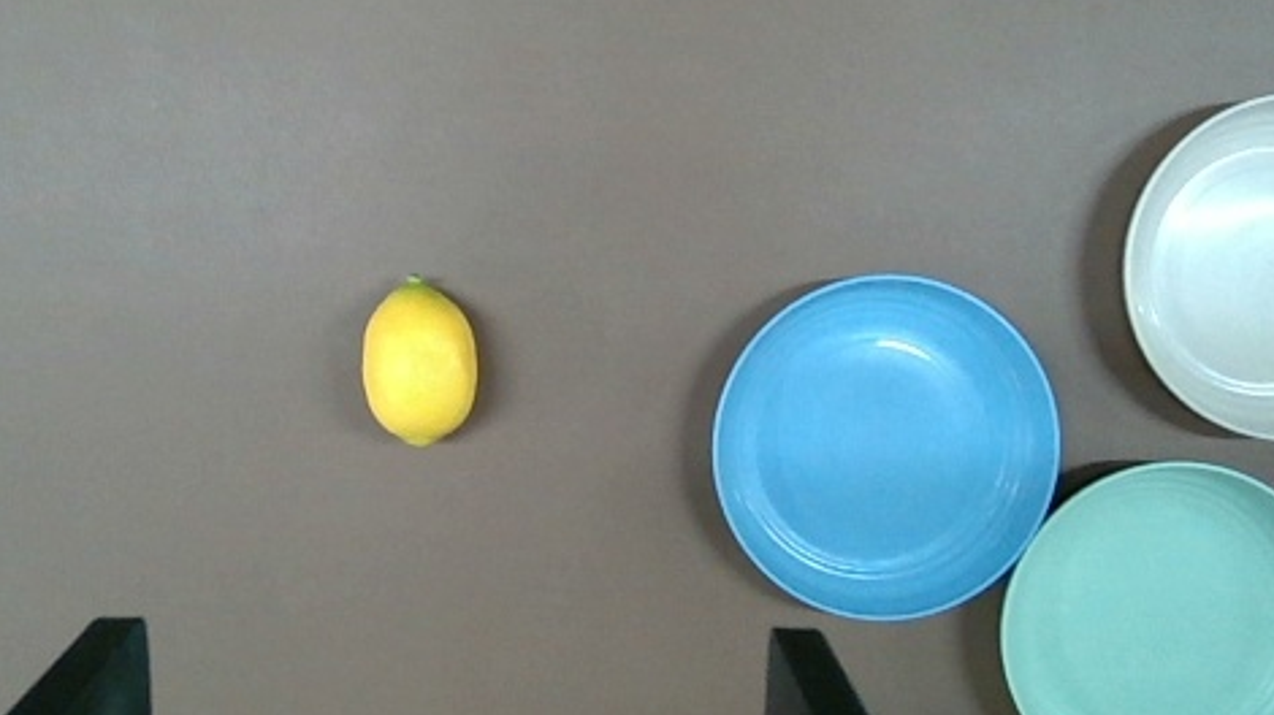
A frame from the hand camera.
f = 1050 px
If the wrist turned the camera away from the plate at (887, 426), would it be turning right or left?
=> left
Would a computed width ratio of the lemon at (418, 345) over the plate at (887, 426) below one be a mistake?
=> no
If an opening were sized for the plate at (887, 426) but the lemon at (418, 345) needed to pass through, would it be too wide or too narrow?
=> too wide
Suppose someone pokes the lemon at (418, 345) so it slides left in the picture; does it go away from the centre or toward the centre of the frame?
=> away from the centre
